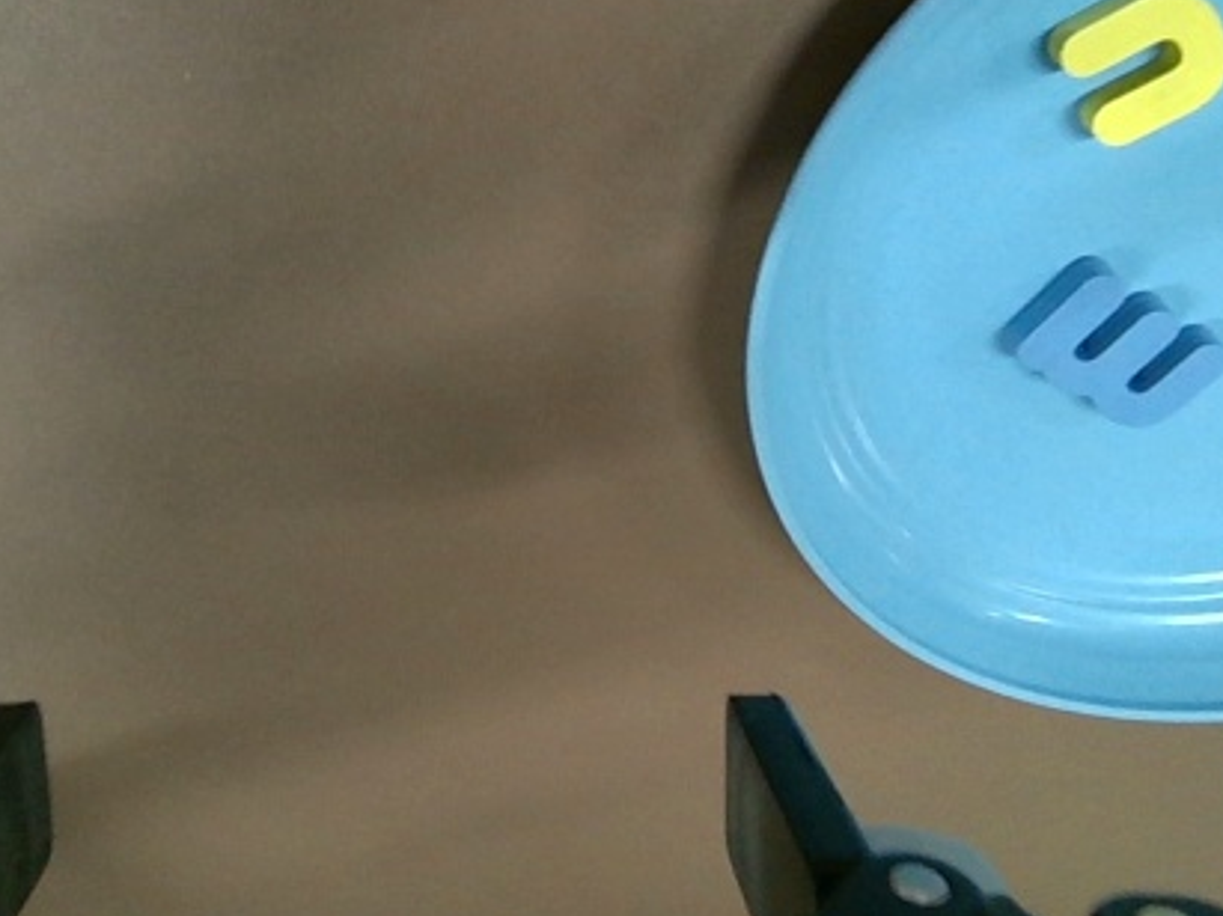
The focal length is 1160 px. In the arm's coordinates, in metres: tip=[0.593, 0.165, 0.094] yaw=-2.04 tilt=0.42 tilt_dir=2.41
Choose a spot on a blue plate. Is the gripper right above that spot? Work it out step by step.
Blue plate: pixel (1188, 566)
Spot straight below the gripper: (460, 353)
Gap right in the image ≈ 0.162 m
Gap up in the image ≈ -0.045 m
Image right, in the arm's axes = (cos(yaw), sin(yaw)) = (cos(-2.04), sin(-2.04)) = (-0.452, -0.892)
Image up, in the arm's axes = (-sin(yaw), cos(yaw)) = (0.892, -0.452)
Move = gap right × image right + gap up × image up = 0.162 × (-0.452, -0.892) + (-0.045) × (0.892, -0.452) = (-0.113, -0.124) m
Target = tip + move = (0.593, 0.165) + (-0.113, -0.124) = (0.480, 0.041) m
Length of the move = √((-0.113)² + (-0.124)²) = 0.168 m
Lined up (within 0.02 m)? 0.168 ≥ 0.02, so no
